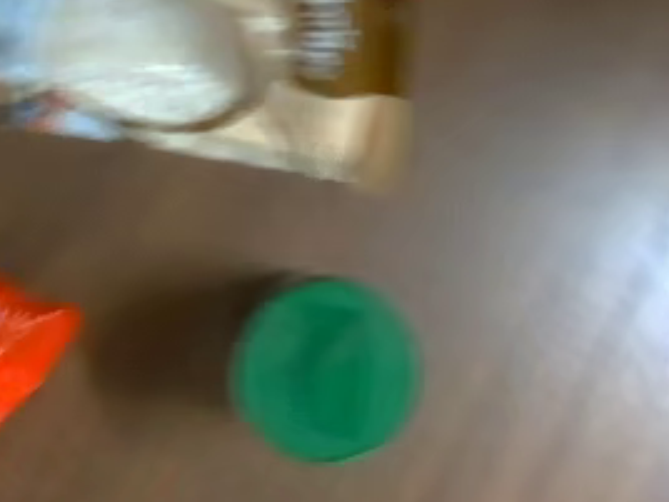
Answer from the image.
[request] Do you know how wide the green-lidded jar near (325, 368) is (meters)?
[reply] around 0.07 m
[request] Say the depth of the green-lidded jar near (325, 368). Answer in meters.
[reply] around 0.29 m
